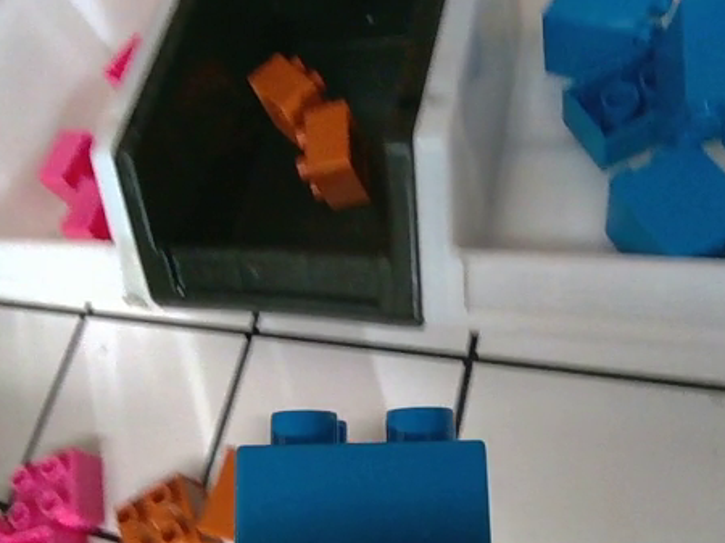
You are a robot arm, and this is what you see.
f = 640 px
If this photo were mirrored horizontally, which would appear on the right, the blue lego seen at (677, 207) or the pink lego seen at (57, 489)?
the pink lego
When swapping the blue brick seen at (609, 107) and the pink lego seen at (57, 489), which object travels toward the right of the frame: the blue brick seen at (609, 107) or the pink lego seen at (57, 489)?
the pink lego
